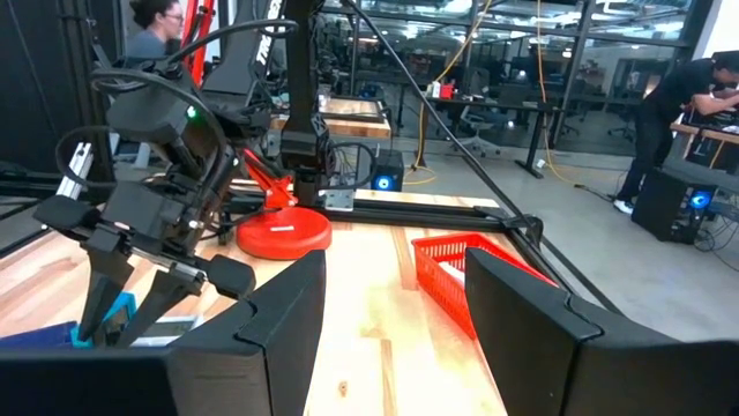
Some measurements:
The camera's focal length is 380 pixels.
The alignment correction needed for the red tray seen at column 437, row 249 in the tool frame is 3.3 inches to the right and 7.1 inches down.
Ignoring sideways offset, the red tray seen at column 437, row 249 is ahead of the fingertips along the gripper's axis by 14.3 inches.
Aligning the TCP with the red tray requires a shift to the right.
